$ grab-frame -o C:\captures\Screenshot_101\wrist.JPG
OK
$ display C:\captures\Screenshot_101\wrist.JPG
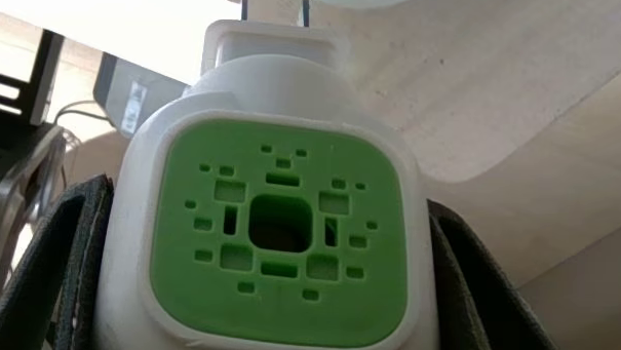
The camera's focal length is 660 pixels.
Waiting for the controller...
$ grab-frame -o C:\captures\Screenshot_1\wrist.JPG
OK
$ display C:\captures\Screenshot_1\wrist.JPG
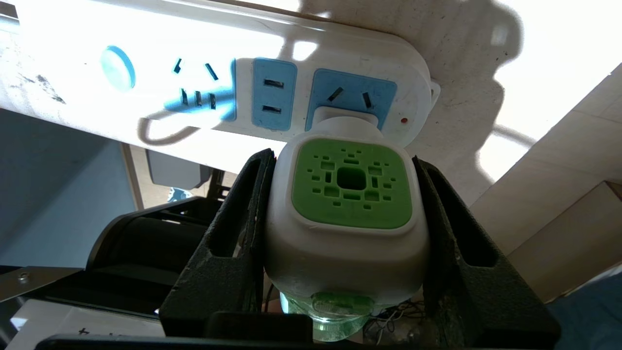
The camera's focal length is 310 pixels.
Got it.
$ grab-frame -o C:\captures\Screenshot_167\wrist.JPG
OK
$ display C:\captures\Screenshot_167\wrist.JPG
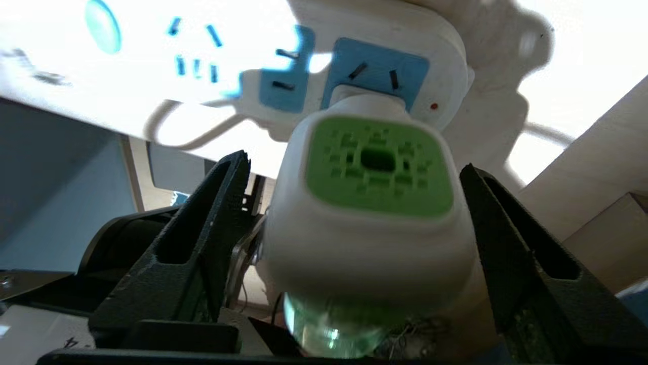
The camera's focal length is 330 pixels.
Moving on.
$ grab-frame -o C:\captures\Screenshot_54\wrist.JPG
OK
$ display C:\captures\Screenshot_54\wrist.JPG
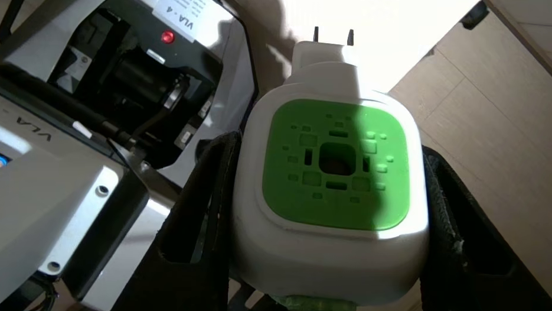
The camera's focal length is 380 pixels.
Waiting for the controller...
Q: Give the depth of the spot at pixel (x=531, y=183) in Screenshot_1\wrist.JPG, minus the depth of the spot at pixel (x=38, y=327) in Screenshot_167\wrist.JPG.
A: 859 millimeters.
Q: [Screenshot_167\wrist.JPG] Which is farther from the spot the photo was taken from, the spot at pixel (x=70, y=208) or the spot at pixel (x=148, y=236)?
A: The spot at pixel (x=70, y=208).
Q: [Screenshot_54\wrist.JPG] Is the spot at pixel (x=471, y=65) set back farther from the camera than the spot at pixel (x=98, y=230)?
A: Yes.
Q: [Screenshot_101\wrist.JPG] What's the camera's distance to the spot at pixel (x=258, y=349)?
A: About 93 millimeters.
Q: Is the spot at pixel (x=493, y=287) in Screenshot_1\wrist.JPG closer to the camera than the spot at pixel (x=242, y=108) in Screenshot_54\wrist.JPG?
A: Yes.
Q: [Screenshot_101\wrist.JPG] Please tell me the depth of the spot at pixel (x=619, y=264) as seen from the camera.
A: About 1493 millimeters.
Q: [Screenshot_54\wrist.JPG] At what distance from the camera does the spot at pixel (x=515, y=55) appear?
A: About 1119 millimeters.
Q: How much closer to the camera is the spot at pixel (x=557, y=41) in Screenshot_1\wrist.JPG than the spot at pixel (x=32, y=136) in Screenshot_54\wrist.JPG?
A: 188 millimeters.
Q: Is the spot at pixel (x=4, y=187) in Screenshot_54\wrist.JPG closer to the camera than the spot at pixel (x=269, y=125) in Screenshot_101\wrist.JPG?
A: No.
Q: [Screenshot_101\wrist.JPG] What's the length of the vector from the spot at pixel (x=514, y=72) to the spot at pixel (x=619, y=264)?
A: About 1422 millimeters.
